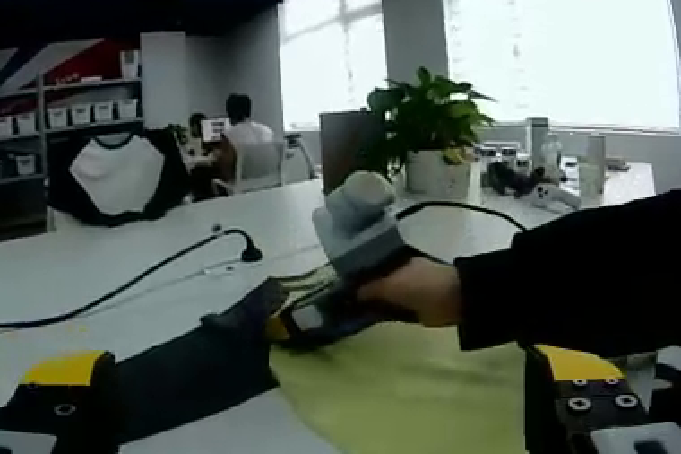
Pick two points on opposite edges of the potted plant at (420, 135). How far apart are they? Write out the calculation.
Actual size ~ 33.8 cm
Opposite edges: (405, 182), (441, 75)
Size in the image = sqrt((441 - 405)**2 + (182 - 75)**2) = 113 px
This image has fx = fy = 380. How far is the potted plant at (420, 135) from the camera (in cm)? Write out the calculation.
Distance from the camera = focal length * actual size / size in the image = 380 * 33.8 / 113 = 113.7 cm
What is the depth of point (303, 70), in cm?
420.1
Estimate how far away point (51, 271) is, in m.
0.558
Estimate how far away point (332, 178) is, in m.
1.158
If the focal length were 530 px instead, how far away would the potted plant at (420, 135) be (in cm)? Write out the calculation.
Distance from the camera = focal length * actual size / size in the image = 530 * 33.8 / 113 = 158.5 cm
